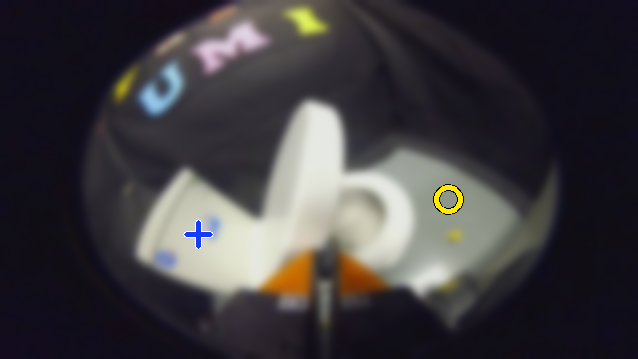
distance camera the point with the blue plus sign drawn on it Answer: 29.8 cm from the camera.
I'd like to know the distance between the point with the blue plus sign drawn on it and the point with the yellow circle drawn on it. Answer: Around 93.4 cm, point to point.
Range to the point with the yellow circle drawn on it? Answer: The depth is 56.2 cm.
